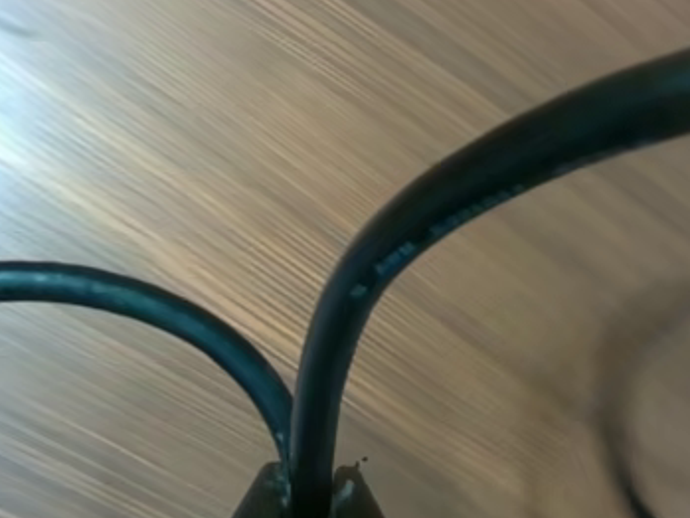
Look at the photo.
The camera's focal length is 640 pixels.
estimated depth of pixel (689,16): 31.3 centimeters
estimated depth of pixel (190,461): 22.8 centimeters
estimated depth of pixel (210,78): 24.3 centimeters
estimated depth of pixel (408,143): 26.5 centimeters
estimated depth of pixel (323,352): 6.7 centimeters
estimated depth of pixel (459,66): 27.5 centimeters
